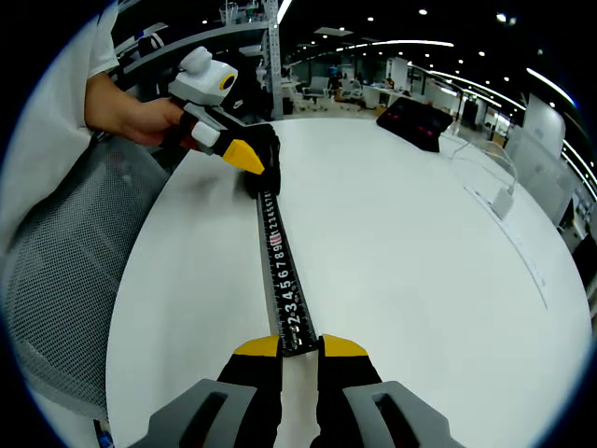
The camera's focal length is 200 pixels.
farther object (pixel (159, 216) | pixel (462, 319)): Pixel (159, 216)
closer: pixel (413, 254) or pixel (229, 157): Pixel (413, 254)
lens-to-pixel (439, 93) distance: 3230 mm
